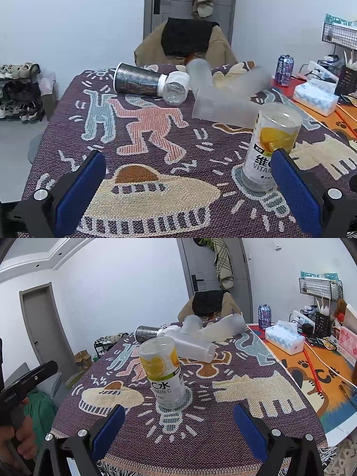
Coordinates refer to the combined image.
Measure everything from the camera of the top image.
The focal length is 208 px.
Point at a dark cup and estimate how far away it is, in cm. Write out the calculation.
Location: (137, 83)
Endpoints: (114, 76), (162, 89)
Apparent size = √((162 − 114)² + (89 − 76)²) = 50 px
Physical size ≈ 13.4 cm
Distance from the camera = focal length × physical size ÷ apparent size = 208 × 13.4 ÷ 50 = 55.7 cm
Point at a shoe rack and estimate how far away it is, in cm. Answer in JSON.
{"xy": [12, 93], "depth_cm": 142.4}
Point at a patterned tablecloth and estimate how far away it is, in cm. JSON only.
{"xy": [154, 201], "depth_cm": 26.1}
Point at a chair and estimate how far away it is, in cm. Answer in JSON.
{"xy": [150, 47], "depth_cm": 120.8}
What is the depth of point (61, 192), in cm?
6.9
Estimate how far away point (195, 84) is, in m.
0.58
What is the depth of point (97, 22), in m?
1.65
